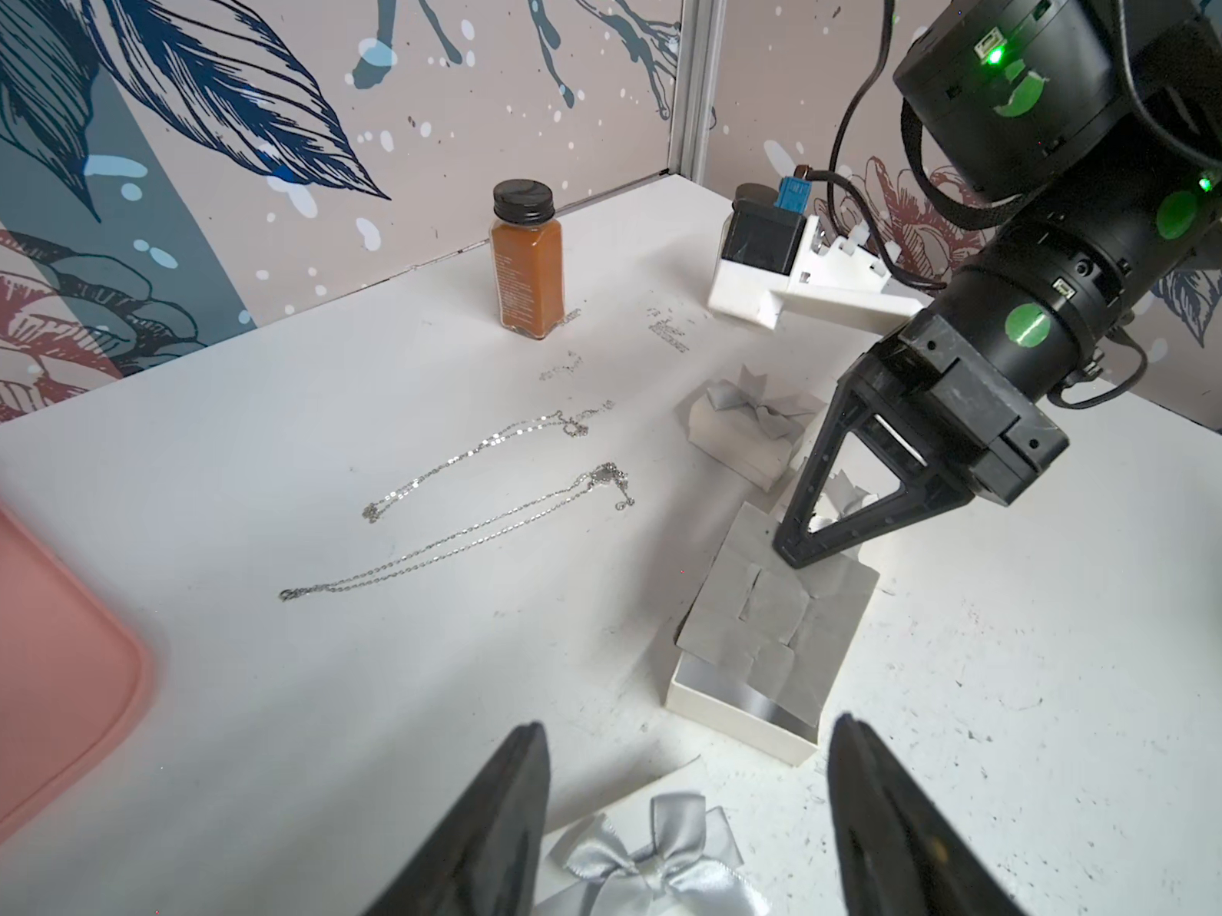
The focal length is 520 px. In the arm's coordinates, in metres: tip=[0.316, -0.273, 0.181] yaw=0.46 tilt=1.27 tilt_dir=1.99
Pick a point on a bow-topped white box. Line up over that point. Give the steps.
Bow-topped white box: at (654, 869)
Spot straight below the gripper: (643, 874)
Gap right in the picture: about 0.003 m
Gap up in the picture: about 0.002 m
Picture right, in the arm's axes = (cos(yaw), sin(yaw)) = (cos(0.46), sin(0.46)) = (0.896, 0.444)
Picture up, in the arm's axes = (-sin(yaw), cos(yaw)) = (-0.444, 0.896)
Move = gap right * picture right + gap up * picture up = 0.003 * (0.896, 0.444) + 0.002 * (-0.444, 0.896) = (0.002, 0.003) m
Target = tip + move = (0.316, -0.273) + (0.002, 0.003) = (0.318, -0.270) m
Length of the move = sqrt(0.002^2 + 0.003^2) = 0.004 m
Lined up before moving (within 0.02 m)? 0.004 < 0.02, so yes
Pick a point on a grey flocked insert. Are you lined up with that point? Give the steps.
Grey flocked insert: at (776, 631)
Spot straight below the gripper: (643, 874)
Gap right in the picture: about 0.051 m
Gap up in the picture: about 0.076 m
Picture right, in the arm's axes = (cos(yaw), sin(yaw)) = (cos(0.46), sin(0.46)) = (0.896, 0.444)
Picture up, in the arm's axes = (-sin(yaw), cos(yaw)) = (-0.444, 0.896)
Move = gap right * picture right + gap up * picture up = 0.051 * (0.896, 0.444) + 0.076 * (-0.444, 0.896) = (0.012, 0.091) m
Target = tip + move = (0.316, -0.273) + (0.012, 0.091) = (0.328, -0.182) m
Length of the move = sqrt(0.012^2 + 0.091^2) = 0.092 m
Lined up (within 0.02 m)? 0.092 >= 0.02, so no
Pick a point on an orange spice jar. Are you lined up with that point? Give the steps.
Orange spice jar: at (527, 259)
Spot straight below the gripper: (643, 874)
Gap right in the picture: about -0.108 m
Gap up in the picture: about 0.338 m
Picture right, in the arm's axes = (cos(yaw), sin(yaw)) = (cos(0.46), sin(0.46)) = (0.896, 0.444)
Picture up, in the arm's axes = (-sin(yaw), cos(yaw)) = (-0.444, 0.896)
Move = gap right * picture right + gap up * picture up = -0.108 * (0.896, 0.444) + 0.338 * (-0.444, 0.896) = (-0.247, 0.255) m
Target = tip + move = (0.316, -0.273) + (-0.247, 0.255) = (0.069, -0.018) m
Length of the move = sqrt((-0.247)^2 + 0.255^2) = 0.355 m
Lined up (within 0.02 m)? 0.355 >= 0.02, so no
